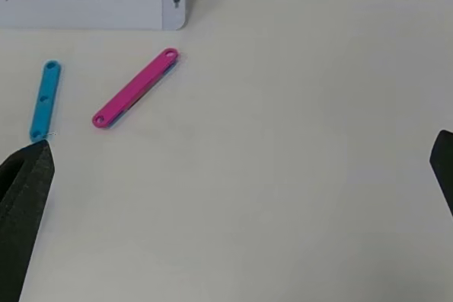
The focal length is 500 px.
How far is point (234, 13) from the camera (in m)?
0.601
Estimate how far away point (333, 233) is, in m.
0.431
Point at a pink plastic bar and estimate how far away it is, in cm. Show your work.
Pixel: (151, 72)
Edges: (96, 126), (177, 50)
Span in pixels = sqrt((177 - 96)^2 + (126 - 50)^2) = 111 px
Real span ≈ 12.7 cm
Distance from the camera = focal length * real span / span in pixels = 500 * 12.7 / 111 = 57.2 cm
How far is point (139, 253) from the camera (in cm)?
44.8
